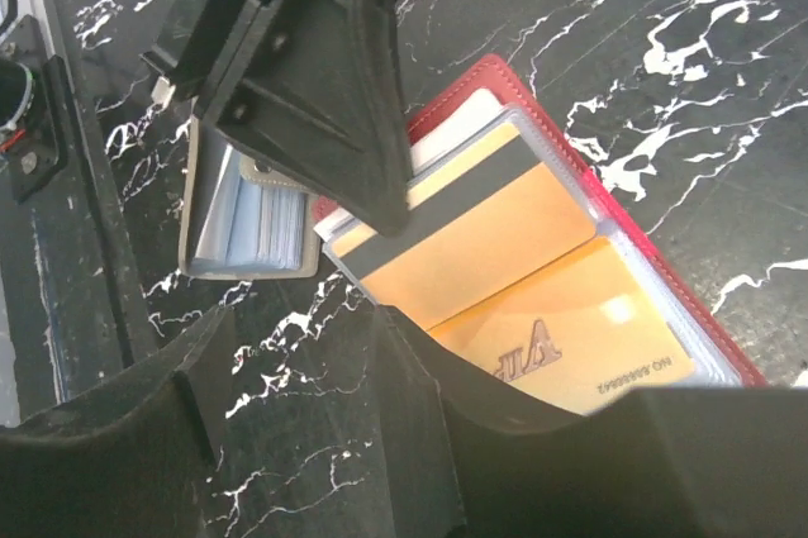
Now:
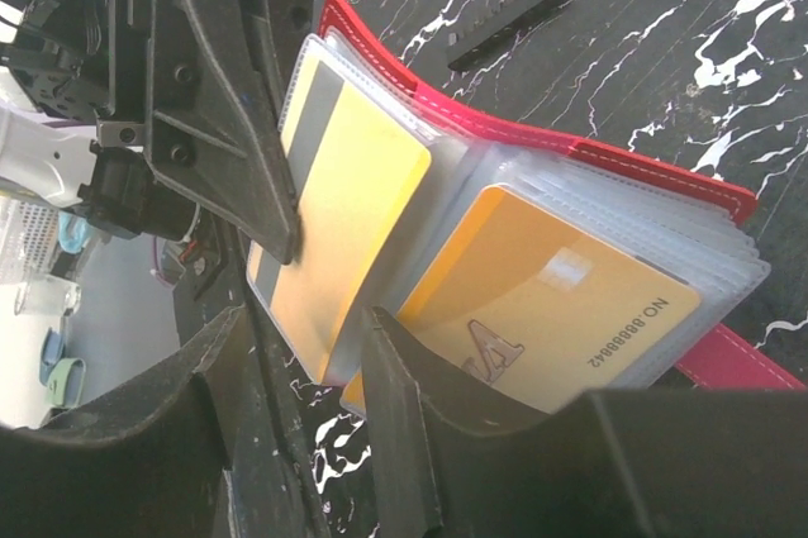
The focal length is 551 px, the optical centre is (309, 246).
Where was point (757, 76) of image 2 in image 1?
[704, 73]
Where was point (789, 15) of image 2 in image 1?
[743, 18]
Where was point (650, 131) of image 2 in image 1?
[591, 107]
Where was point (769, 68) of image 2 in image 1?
[716, 68]
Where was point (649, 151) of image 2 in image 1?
[587, 129]
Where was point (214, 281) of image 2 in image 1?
[48, 183]
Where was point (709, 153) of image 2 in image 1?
[647, 143]
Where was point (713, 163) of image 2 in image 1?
[649, 154]
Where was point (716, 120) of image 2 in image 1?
[658, 111]
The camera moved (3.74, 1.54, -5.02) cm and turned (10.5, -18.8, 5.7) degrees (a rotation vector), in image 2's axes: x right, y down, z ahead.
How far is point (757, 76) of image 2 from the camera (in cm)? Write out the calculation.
In image 1: (704, 73)
Lens distortion: small
Without the rotation = (704, 73) rotated by (-10.5, 18.8, -5.7) degrees = (1014, 77)
Parallax in x = 1014 - 757 = 257 px
Pixels from centre = 1014 - 309 = 705 px
Depth = (focal length * move right - pixels from centre * move ahead) / parallax = (551 * 3.74 - 705 * (-5.02)) / 257 = (2060.74 - (-3539.1)) / 257 = 5599.84 / 257 = 21.8 cm
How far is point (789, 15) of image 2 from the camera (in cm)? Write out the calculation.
In image 1: (743, 18)
Lens distortion: small
Without the rotation = (743, 18) rotated by (-10.5, 18.8, -5.7) degrees = (1059, 0)
Parallax in x = 1059 - 789 = 270 px
Pixels from centre = 1059 - 309 = 750 px
Depth = (focal length * move right - pixels from centre * move ahead) / parallax = (551 * 3.74 - 750 * (-5.02)) / 270 = (2060.74 - (-3765)) / 270 = 5825.74 / 270 = 21.6 cm
